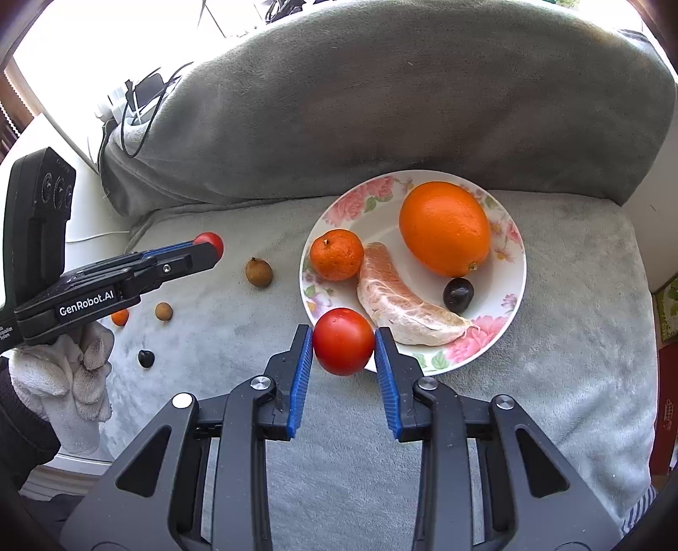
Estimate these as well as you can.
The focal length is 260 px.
Say the depth of the spot at pixel (537, 139). Tell me briefly.
Answer:
About 155 millimeters.
What's the z-distance of the small mandarin at (337, 254) from the camera? Tell me briefly.
Answer:
185 millimeters or so.
I want to know how far the peeled pinkish citrus segment is from the camera. Tell me briefly.
Answer:
Approximately 167 millimeters.
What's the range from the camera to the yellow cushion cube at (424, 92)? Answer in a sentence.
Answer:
No yellow cushion cube in view, so I can't say.
What is the depth value of the dark plum-like fruit at (458, 295)? Answer in a sentence.
Answer:
The depth is 169 millimeters.
How far is the smooth red tomato at (343, 341) from me, looking through this camera? Tell me briefly.
Answer:
About 107 millimeters from the camera.
